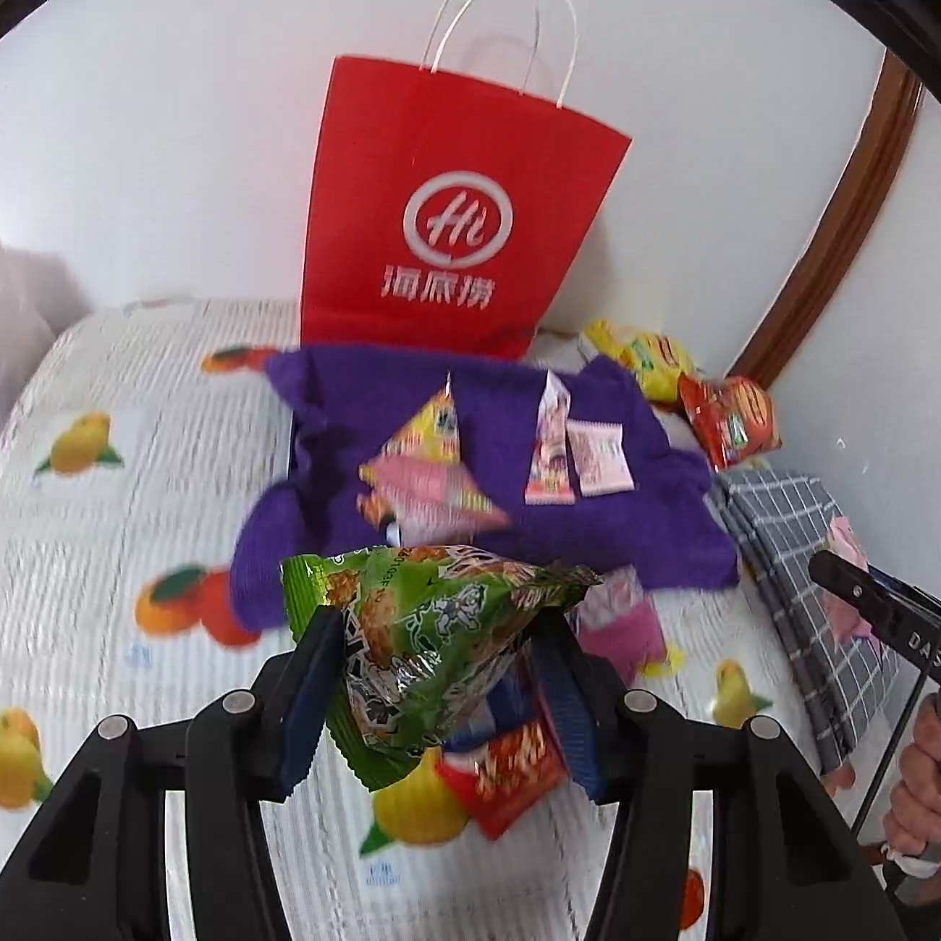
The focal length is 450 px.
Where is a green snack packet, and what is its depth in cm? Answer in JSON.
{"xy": [439, 619], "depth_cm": 9.4}
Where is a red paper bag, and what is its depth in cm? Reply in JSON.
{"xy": [459, 194], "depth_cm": 27.2}
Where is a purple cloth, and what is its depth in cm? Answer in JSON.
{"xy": [350, 397], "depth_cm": 34.6}
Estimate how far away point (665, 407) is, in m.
0.499
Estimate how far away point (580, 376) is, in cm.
41.1
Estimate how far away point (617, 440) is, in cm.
37.5
